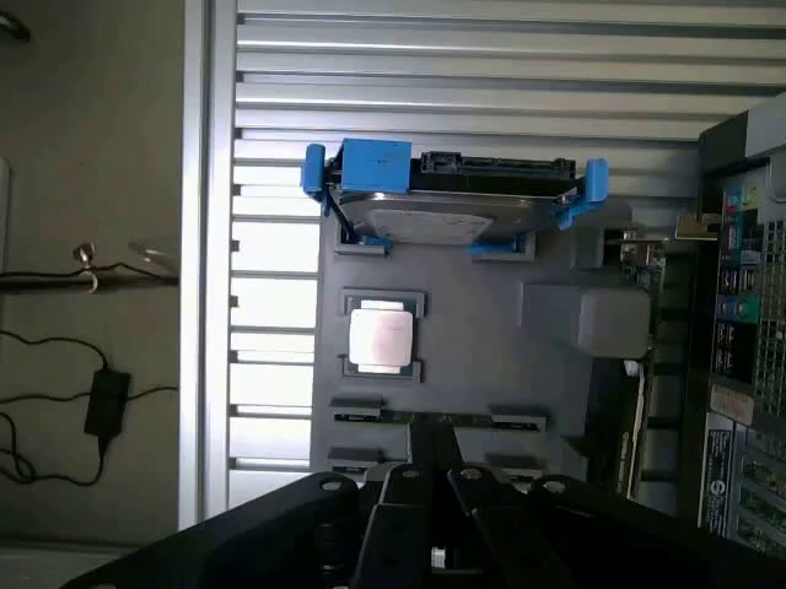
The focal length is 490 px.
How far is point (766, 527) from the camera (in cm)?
29.7
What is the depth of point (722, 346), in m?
0.31
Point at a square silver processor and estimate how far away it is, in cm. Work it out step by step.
Location: (381, 331)
Edges: (349, 338), (411, 342)
Span in pixels = √((411 - 349)² + (342 - 338)²) = 62 px
Real span ≈ 4.2 cm
Depth = focal length × real span / span in pixels = 490 × 4.2 / 62 = 33.2 cm
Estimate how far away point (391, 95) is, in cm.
34.3
